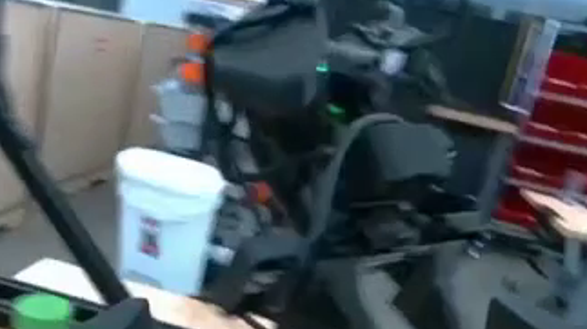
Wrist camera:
Prompt: How far is point (200, 17) to point (17, 89)? [meters]
Response: Roughly 0.96 m

Prompt: Could you figure out which of point (139, 8) and point (17, 89) is farther away?
Response: Point (139, 8)

Prompt: Which is nearer to the camera, would you say: point (462, 213) or point (157, 237)?
Response: Point (462, 213)

Prompt: Please report the distance between the lens and point (200, 17). [meters]
Response: Roughly 2.63 m

